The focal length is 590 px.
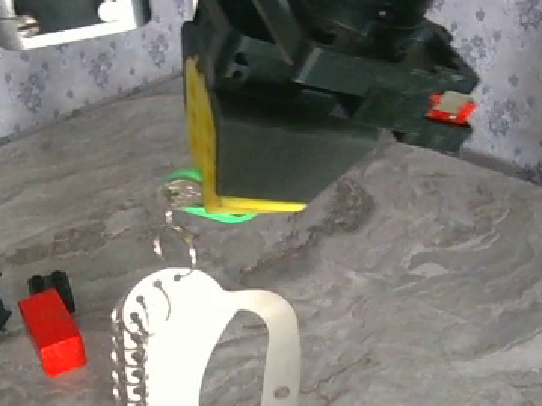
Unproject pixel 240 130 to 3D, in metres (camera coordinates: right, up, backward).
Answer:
(-0.009, 0.021, -0.176)

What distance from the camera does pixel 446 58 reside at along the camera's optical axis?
17.1cm

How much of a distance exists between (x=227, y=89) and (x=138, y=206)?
0.445m

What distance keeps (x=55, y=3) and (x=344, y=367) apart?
1.144 feet

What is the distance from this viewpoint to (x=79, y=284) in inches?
19.29

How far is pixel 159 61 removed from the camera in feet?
3.069

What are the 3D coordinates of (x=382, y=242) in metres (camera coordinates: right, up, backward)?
(0.105, -0.038, -0.567)

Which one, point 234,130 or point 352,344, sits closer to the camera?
point 234,130

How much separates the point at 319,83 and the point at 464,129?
53 millimetres

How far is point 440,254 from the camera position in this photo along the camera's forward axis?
0.554 m

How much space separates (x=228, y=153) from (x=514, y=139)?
0.666 m

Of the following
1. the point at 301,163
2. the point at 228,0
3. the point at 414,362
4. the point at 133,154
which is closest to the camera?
the point at 228,0

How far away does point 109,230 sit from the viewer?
0.560m

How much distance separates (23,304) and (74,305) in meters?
0.048

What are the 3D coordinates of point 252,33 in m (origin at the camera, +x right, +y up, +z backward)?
(-0.005, 0.045, -0.166)

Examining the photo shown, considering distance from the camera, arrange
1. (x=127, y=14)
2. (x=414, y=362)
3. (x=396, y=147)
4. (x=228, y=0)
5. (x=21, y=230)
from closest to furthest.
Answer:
(x=127, y=14)
(x=228, y=0)
(x=414, y=362)
(x=21, y=230)
(x=396, y=147)

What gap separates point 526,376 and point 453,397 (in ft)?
0.203

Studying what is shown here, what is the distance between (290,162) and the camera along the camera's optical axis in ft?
0.633

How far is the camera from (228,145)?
17.9 cm

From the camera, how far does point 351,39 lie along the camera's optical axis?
14.9 centimetres

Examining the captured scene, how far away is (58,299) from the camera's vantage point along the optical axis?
16.82 inches

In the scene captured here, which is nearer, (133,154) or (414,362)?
(414,362)

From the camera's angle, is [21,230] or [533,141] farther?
[533,141]
